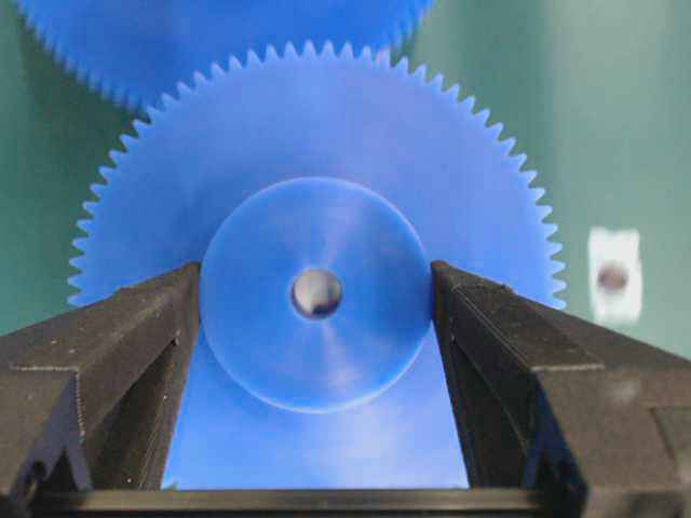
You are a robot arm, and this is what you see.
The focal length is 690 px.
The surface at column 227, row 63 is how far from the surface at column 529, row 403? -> About 143 millimeters.
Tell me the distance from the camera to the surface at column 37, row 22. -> About 209 millimeters.
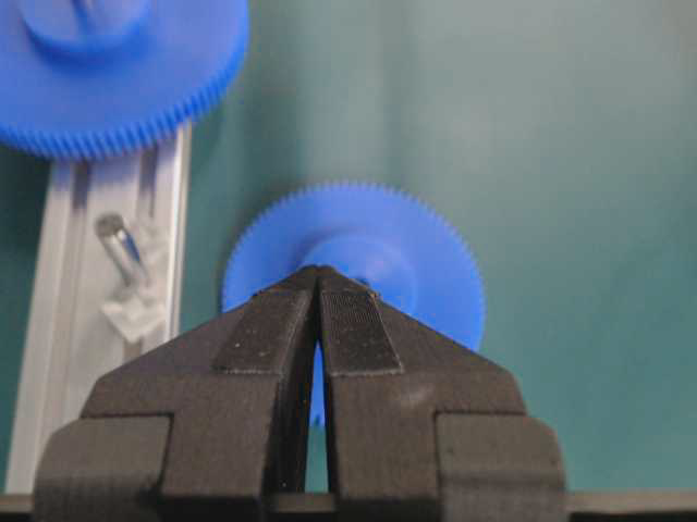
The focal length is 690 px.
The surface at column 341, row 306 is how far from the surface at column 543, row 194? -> About 258 millimeters.
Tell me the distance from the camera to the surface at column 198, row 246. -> About 332 millimeters.
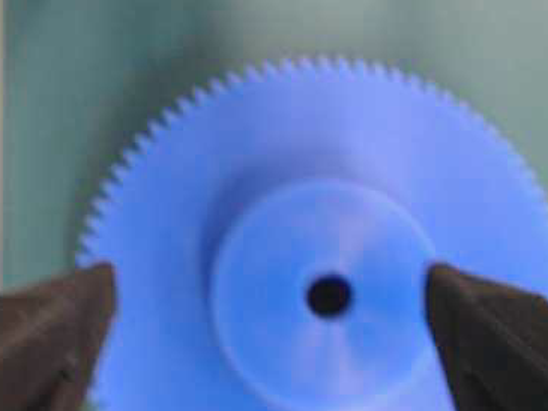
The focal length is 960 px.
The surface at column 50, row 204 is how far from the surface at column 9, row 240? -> About 13 millimeters.
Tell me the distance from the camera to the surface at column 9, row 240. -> About 236 millimeters.
